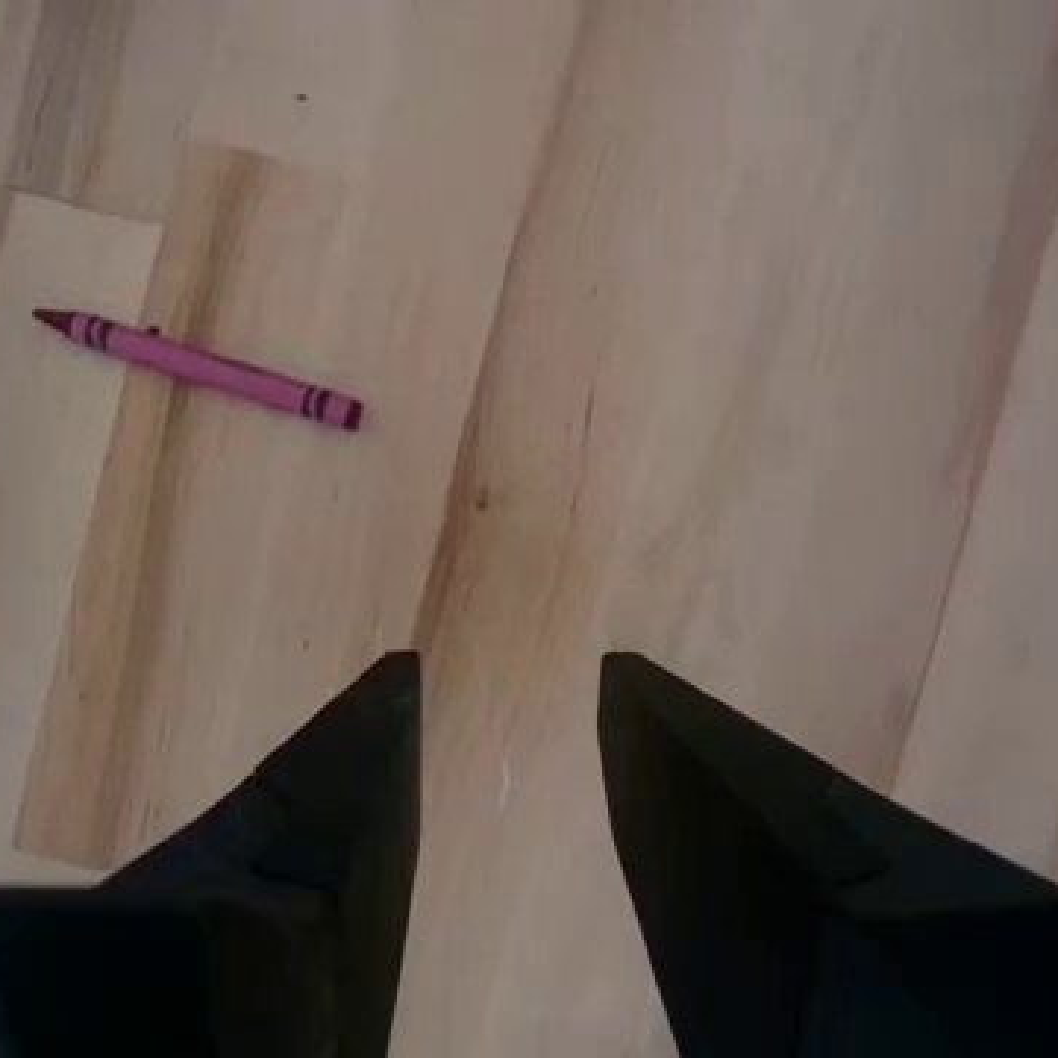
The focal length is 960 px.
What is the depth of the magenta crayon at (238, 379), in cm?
25.7
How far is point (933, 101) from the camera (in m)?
0.252
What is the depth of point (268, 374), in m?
0.253
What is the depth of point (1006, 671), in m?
0.258
